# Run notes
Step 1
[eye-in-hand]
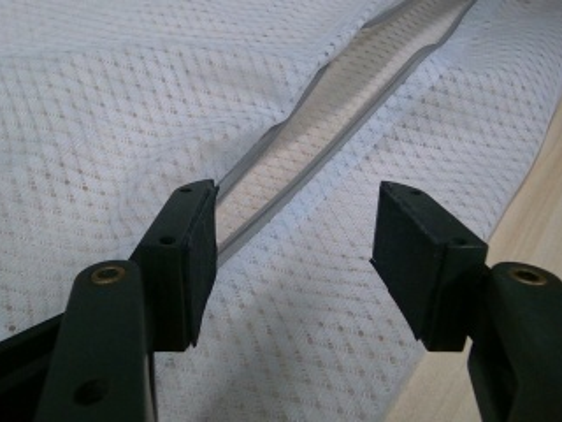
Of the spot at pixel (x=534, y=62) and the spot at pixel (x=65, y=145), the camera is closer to the spot at pixel (x=65, y=145).
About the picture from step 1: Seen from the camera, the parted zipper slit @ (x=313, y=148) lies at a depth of eighteen centimetres.
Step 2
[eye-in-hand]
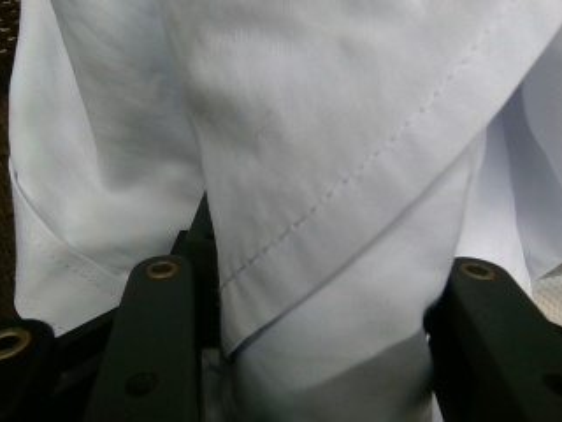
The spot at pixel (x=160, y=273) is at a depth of eight centimetres.
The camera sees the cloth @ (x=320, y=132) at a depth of six centimetres.
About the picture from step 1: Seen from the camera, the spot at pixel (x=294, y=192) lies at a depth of sixteen centimetres.
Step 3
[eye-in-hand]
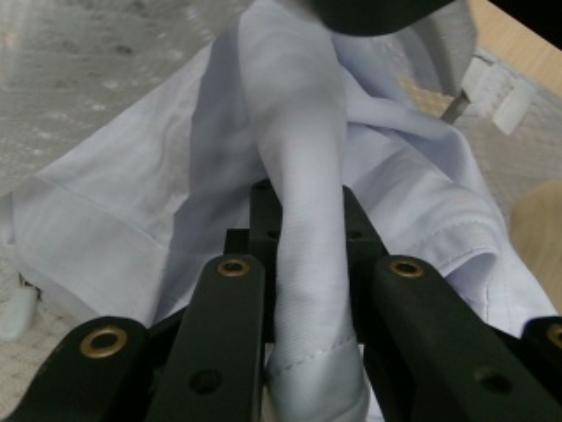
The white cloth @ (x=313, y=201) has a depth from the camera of eight centimetres.
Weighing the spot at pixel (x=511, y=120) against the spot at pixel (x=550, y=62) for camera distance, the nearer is the spot at pixel (x=511, y=120).
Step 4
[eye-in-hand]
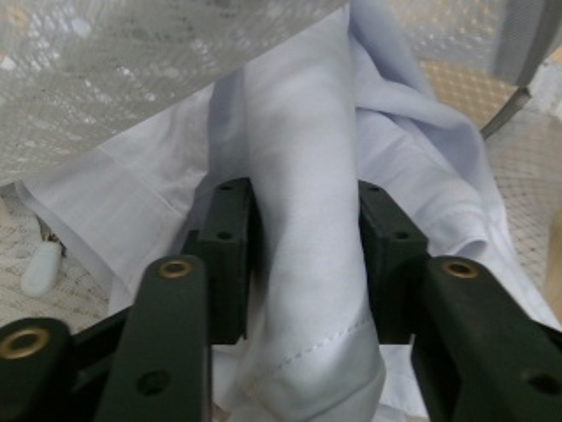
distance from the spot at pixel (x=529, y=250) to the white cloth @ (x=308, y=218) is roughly seventeen centimetres
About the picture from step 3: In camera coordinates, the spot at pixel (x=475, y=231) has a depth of eleven centimetres.
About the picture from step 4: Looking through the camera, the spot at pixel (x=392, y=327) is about eight centimetres away.
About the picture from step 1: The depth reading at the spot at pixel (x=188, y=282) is eight centimetres.
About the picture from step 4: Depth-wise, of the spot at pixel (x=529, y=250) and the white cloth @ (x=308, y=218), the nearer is the white cloth @ (x=308, y=218).
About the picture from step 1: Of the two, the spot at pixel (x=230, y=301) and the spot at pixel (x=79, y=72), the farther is the spot at pixel (x=79, y=72).
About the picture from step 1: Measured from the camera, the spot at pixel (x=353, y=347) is thirteen centimetres away.
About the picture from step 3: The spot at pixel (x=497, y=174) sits twenty-four centimetres from the camera.
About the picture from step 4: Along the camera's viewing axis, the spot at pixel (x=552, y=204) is twenty-three centimetres out.
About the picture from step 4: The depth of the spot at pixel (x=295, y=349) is seven centimetres.
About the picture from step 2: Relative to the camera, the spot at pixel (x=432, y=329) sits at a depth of seven centimetres.
